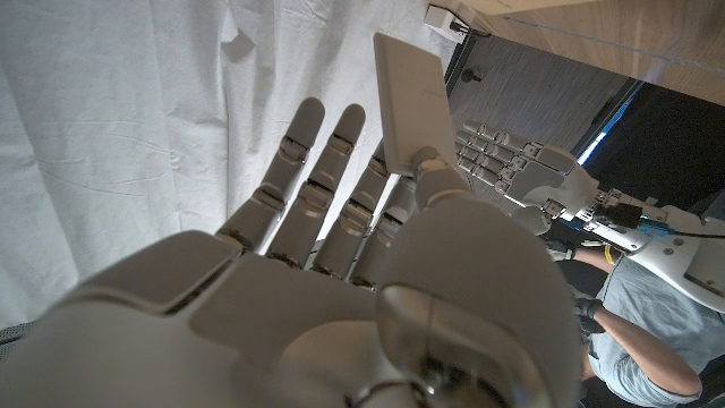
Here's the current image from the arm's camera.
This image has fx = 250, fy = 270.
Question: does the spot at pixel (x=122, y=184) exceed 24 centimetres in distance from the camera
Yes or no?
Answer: Yes.

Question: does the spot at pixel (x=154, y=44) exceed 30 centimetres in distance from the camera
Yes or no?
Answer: Yes.

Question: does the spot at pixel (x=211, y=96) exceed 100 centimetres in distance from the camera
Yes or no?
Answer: No.

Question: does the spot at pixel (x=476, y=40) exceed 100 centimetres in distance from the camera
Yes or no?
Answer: Yes.

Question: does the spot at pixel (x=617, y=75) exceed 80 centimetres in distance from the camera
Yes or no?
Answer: Yes.

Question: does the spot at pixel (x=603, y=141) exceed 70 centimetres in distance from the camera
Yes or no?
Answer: Yes.

